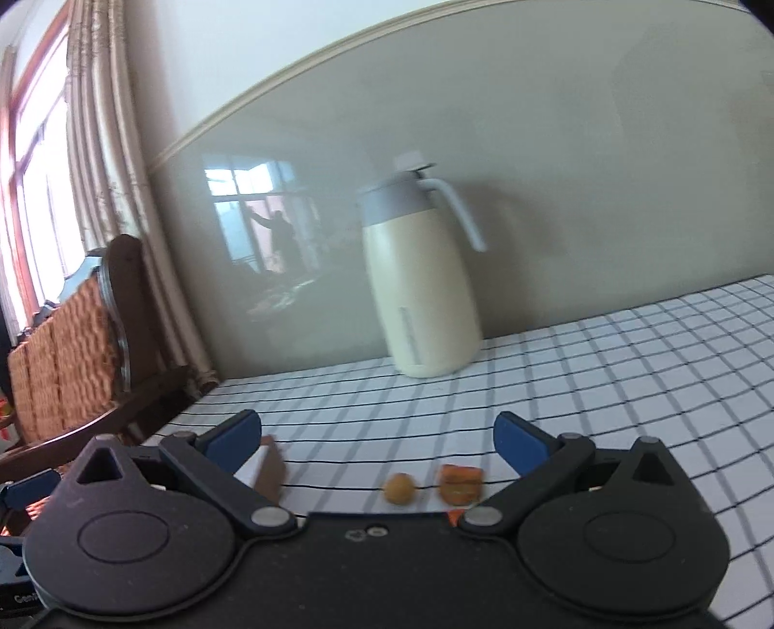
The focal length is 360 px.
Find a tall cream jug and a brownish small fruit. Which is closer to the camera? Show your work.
Tall cream jug: pixel (420, 285), depth ≈ 45.2 cm
Brownish small fruit: pixel (399, 490), depth ≈ 26.4 cm
Depths: 26.4 < 45.2
Closer to the camera: brownish small fruit
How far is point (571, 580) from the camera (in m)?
0.038
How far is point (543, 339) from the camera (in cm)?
48.4
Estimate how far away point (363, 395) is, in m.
0.500
